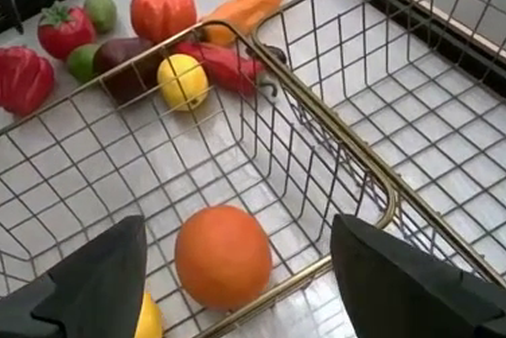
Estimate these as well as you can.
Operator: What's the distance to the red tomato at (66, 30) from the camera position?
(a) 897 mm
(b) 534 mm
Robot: b
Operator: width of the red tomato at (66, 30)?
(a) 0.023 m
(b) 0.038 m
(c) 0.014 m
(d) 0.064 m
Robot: d
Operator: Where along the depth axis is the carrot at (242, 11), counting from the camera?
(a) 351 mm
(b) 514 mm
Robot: b
